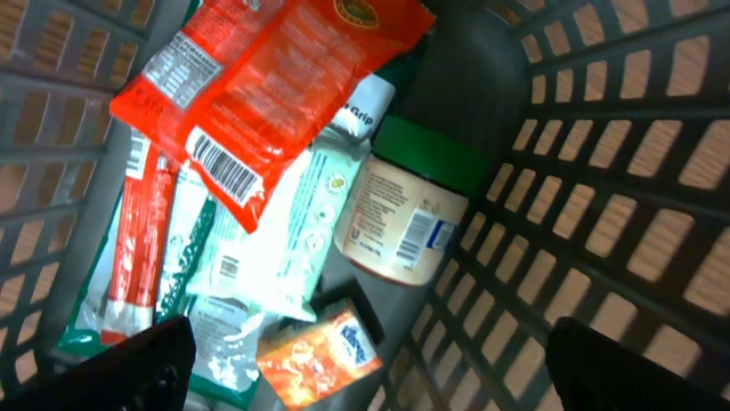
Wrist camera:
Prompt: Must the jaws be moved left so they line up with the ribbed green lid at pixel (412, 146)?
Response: No

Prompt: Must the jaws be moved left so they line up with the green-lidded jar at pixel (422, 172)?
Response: No

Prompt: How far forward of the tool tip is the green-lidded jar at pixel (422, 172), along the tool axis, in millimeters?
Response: 109 mm

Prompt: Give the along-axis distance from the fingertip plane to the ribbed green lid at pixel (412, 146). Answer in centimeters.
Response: 11.6 cm

